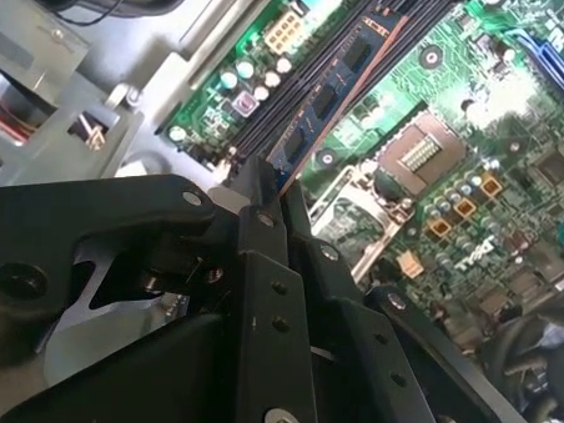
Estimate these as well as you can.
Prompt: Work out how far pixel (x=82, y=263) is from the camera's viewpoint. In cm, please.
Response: The depth is 8.7 cm.

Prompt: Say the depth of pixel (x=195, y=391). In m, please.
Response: Roughly 0.071 m from the viewpoint.

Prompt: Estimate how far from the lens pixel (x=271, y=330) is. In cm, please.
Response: I'd estimate 7.9 cm.

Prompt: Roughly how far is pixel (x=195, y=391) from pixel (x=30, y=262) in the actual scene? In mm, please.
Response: I'd say 31 mm.

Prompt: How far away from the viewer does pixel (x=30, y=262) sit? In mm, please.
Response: Looks like 70 mm.

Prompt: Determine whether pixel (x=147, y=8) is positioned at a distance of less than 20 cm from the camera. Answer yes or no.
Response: no

